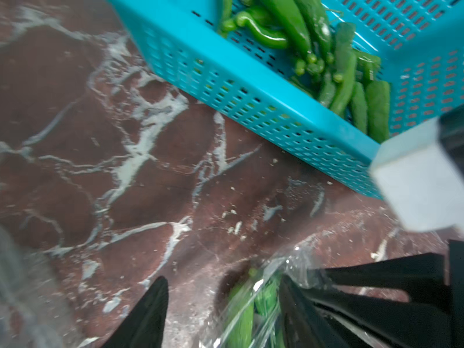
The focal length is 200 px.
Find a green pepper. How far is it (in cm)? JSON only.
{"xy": [272, 38], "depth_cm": 19.2}
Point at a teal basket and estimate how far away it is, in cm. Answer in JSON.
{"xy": [434, 40], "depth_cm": 22.7}
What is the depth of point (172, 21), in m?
0.11
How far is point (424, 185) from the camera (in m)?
0.07
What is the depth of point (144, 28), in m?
0.11
